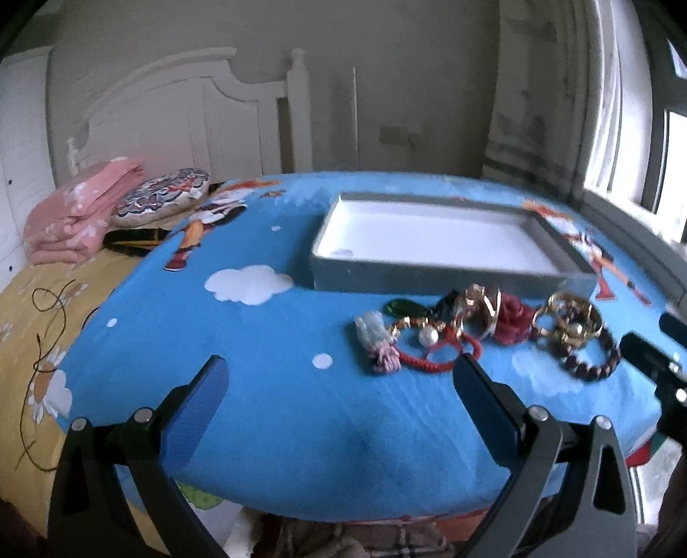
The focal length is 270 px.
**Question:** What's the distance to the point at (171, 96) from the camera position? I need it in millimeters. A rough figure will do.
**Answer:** It's roughly 787 mm from the lens.

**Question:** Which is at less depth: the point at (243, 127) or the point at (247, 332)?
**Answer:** The point at (247, 332) is nearer.

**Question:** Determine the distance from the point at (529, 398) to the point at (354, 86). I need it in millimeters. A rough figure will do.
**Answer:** ~1017 mm

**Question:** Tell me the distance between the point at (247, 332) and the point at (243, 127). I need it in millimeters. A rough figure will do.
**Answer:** Estimated: 1002 mm.

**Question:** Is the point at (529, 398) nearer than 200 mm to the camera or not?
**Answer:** yes

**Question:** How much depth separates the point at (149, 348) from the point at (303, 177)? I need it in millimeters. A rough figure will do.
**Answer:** The gap is 348 mm.

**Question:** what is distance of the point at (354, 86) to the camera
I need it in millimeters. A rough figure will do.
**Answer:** That's 798 mm.

